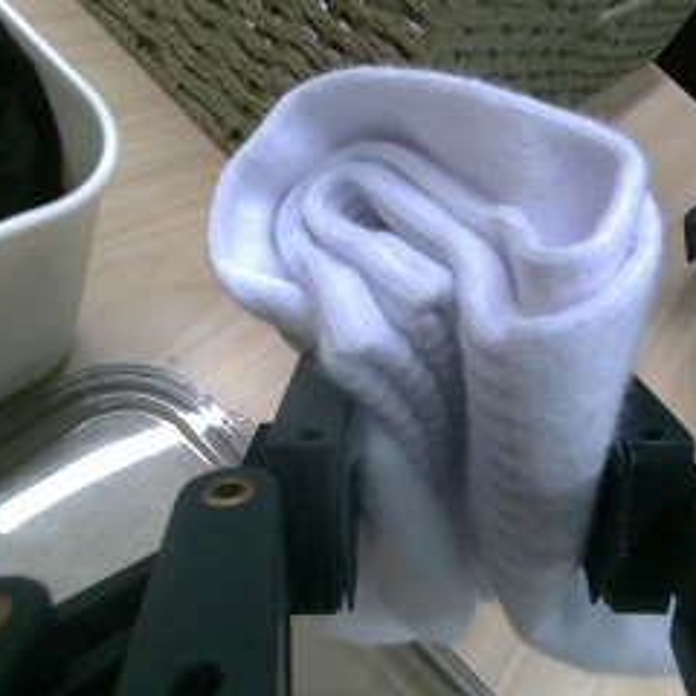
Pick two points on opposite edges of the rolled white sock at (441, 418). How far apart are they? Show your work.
Physical size ≈ 8.4 cm
Endpoints: (430, 71), (449, 642)
Size in pixels = √((449 − 430)² + (642 − 71)²) = 571 px
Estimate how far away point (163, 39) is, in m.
0.24
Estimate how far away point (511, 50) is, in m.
0.23
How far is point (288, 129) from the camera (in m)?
0.08
